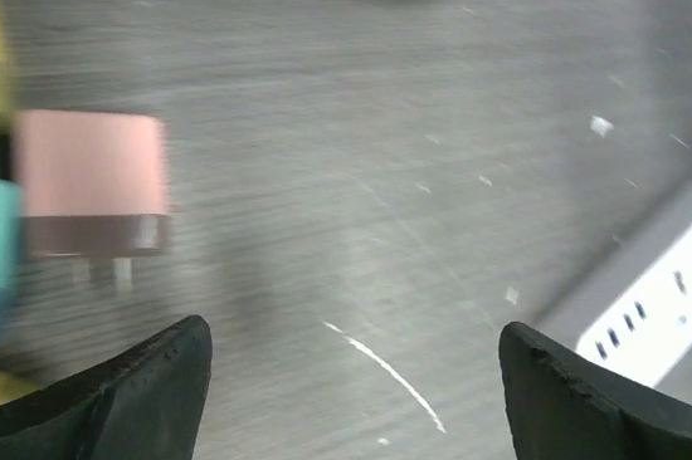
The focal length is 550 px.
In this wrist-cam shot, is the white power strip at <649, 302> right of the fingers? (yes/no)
Yes.
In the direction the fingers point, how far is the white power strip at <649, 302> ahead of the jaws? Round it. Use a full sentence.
The remaining forward travel before the fingers are even with the white power strip at <649, 302> is 3 inches.
